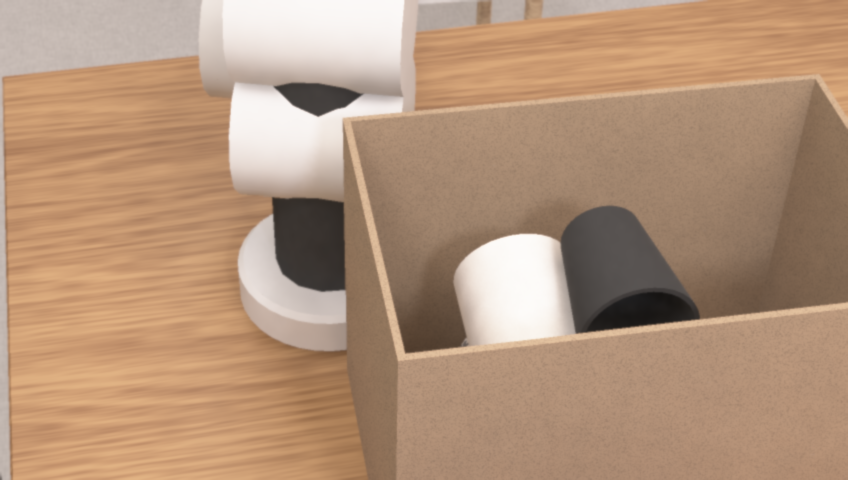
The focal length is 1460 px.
The nearer to the camera, of the cup at <618, 271> and the spot at pixel <162, 125>, is the cup at <618, 271>.
Checking the spot at pixel <739, 234> against the spot at pixel <696, 410>, the farther from the camera turns out to be the spot at pixel <739, 234>.
In this image, the depth of the spot at pixel <138, 380> is roughly 100.5 cm.
Looking through the camera, the spot at pixel <69, 174> is about 116.6 cm away.
